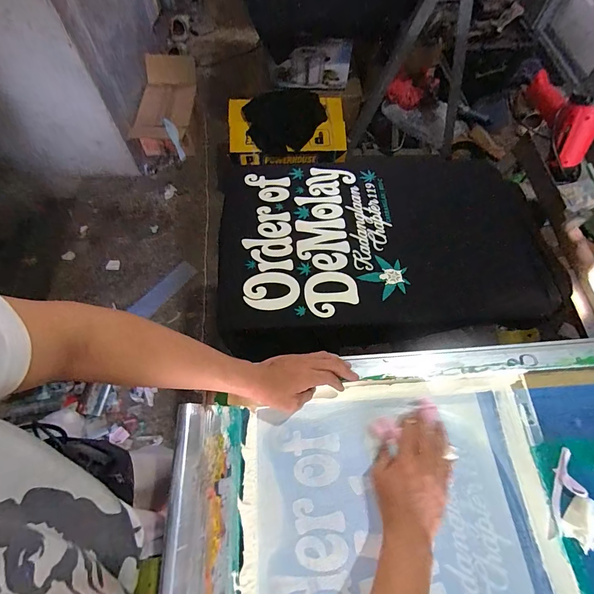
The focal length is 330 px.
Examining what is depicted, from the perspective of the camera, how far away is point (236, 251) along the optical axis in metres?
0.677

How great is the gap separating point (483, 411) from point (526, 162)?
693mm

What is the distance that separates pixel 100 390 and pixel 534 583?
1.487 metres

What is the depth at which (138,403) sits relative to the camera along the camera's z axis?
138.4cm

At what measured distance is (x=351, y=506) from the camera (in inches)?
18.15

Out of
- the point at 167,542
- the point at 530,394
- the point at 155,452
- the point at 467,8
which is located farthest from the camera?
the point at 467,8

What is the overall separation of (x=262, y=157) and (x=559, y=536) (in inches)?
64.50

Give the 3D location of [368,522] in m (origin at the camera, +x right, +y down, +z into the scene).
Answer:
(0.097, 0.305, 0.450)

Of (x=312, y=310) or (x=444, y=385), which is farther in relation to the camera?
(x=312, y=310)

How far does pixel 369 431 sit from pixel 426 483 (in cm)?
10.2

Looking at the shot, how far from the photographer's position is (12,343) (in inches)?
10.55

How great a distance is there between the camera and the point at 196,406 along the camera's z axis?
18.03 inches

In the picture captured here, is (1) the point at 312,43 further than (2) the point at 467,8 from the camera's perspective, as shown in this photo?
Yes

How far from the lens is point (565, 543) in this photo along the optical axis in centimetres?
43.3

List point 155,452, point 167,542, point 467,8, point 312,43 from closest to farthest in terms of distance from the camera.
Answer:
point 167,542, point 155,452, point 467,8, point 312,43

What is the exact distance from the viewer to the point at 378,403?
0.519m

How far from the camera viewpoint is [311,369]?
47.5 cm

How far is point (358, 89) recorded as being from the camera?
2012 millimetres

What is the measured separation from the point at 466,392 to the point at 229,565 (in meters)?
0.406

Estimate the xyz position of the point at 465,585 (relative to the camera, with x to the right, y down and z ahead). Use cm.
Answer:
(21.1, 36.2, 41.8)

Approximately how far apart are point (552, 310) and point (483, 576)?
1.555 feet

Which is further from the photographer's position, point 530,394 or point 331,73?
point 331,73

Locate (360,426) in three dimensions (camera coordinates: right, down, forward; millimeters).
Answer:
(97, 196, 505)
